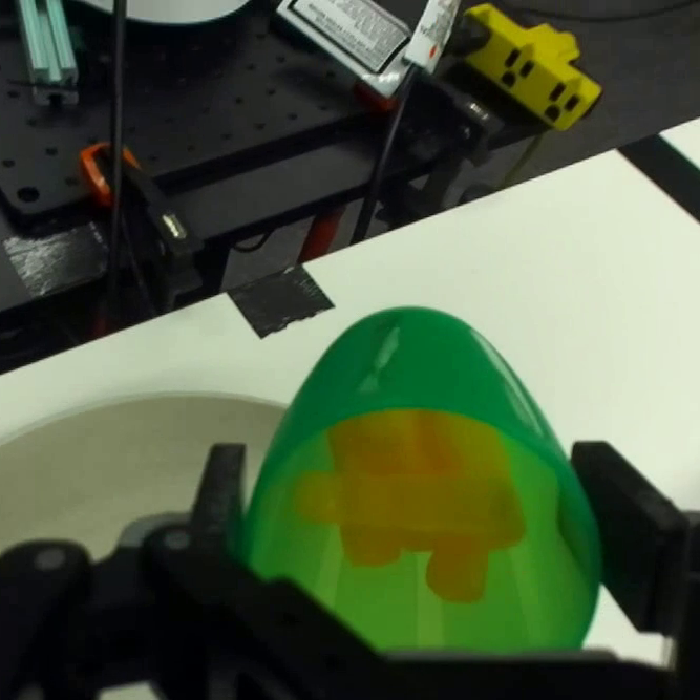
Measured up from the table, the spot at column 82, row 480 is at 3.5 cm.
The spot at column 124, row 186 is 2.3 cm above the table.
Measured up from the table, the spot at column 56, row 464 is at 4.4 cm.
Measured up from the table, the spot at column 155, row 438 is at 4.3 cm.
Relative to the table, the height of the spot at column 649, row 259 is 0.0 cm.
